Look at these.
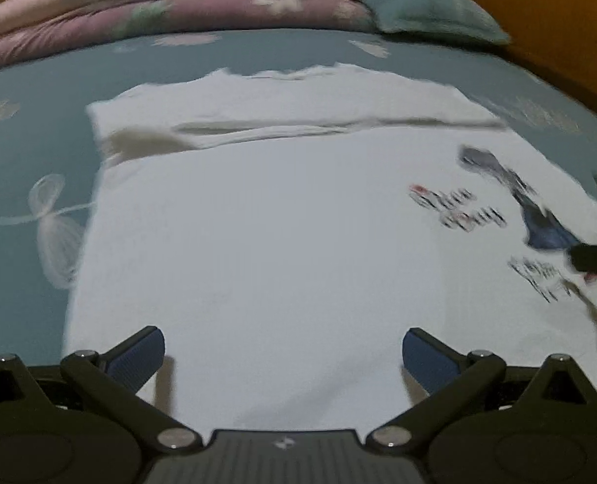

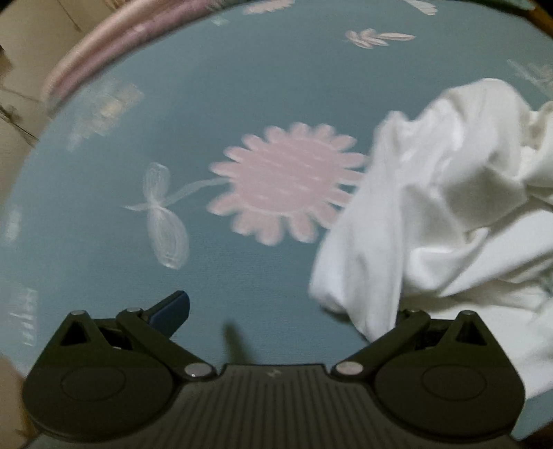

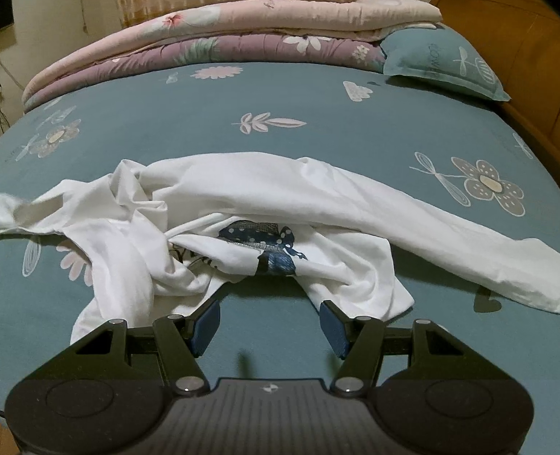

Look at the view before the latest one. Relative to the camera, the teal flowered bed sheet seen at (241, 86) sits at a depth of 31.7 cm.
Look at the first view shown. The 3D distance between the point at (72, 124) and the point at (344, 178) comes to 30.4 cm.
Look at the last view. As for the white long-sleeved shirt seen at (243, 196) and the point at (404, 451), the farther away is the white long-sleeved shirt seen at (243, 196).
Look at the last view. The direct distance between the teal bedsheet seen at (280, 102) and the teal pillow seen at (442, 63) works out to 52.3 cm.
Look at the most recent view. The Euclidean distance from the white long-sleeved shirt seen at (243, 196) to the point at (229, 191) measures 1.3 cm.
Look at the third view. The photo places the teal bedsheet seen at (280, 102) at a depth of 49.6 cm.
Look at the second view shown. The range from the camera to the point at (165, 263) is 22.9 cm.
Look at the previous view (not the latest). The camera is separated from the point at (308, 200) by 21.6 cm.
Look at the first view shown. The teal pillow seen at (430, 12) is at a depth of 78.3 cm.
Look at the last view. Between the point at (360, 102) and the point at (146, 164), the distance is 43.8 cm.
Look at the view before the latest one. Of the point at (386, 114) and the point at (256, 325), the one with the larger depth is the point at (386, 114).
